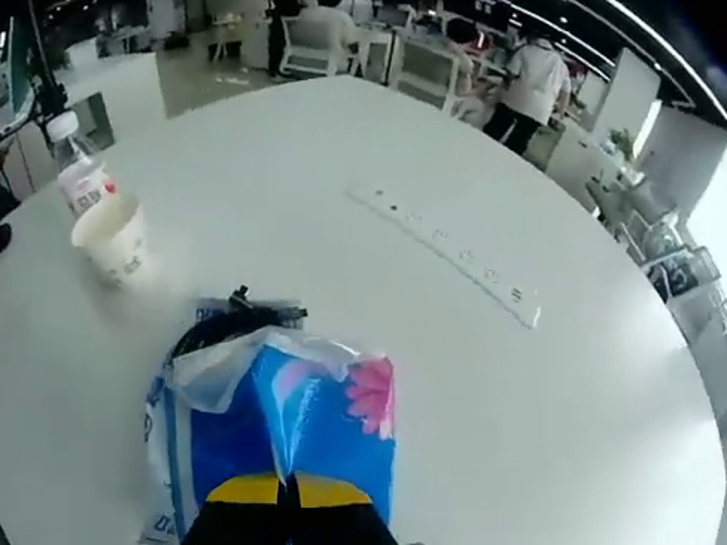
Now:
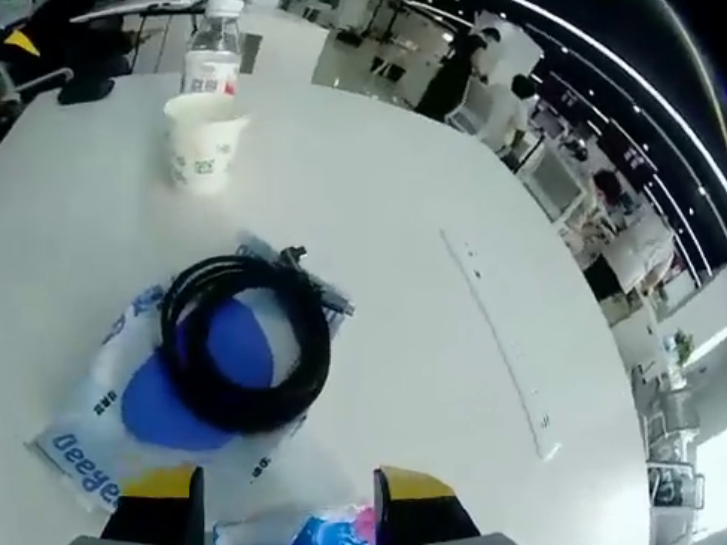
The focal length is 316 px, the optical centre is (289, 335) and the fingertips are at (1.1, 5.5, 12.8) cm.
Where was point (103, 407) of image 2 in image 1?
[172, 482]
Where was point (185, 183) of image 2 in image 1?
[124, 284]
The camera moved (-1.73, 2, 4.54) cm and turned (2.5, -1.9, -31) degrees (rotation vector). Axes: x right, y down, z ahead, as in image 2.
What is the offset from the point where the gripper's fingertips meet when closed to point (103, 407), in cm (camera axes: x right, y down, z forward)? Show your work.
In image 1: (172, 482)
Lens distortion: too large to triangulate
Depth ≈ 15.9 cm
Right of the camera ≈ -11.0 cm
Down from the camera ≈ 4.3 cm
From the fingertips = (right, down, depth) - fingertips = (-11.0, 4.3, 15.9) - (1.1, 5.5, 12.8) = (-12.1, -1.2, 3.1) cm
Between the fingers? no
